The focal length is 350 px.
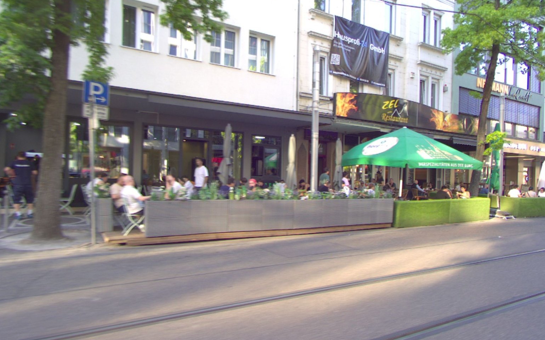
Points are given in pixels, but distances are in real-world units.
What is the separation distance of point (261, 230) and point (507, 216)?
37.2 feet

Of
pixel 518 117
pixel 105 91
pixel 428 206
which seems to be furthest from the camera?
pixel 518 117

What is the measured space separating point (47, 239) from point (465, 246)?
8.95 m

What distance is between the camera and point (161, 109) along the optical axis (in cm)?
1248

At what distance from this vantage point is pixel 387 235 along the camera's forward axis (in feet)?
29.4

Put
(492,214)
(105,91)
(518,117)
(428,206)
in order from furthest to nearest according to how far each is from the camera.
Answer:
(518,117)
(492,214)
(428,206)
(105,91)

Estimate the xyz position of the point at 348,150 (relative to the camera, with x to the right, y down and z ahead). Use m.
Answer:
(3.09, -0.76, 14.34)

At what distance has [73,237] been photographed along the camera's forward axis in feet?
24.6

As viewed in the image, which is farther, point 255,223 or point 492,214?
point 492,214

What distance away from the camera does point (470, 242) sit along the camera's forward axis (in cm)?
829

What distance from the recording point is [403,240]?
825 centimetres

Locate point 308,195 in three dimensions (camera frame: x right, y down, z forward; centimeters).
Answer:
(101, 68, 972)

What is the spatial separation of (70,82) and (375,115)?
452 inches

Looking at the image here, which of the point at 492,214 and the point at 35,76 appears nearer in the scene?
the point at 35,76

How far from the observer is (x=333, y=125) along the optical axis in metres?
15.9

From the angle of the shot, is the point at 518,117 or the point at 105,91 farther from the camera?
the point at 518,117

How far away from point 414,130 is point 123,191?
35.8 feet

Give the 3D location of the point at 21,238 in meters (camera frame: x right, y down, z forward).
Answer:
(-5.21, 1.36, 7.09)

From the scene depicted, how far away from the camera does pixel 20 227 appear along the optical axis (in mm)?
8063

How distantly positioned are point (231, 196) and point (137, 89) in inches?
175

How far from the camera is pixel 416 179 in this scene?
22962 millimetres

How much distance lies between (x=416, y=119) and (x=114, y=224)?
14.0 metres

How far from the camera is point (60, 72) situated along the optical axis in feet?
23.9
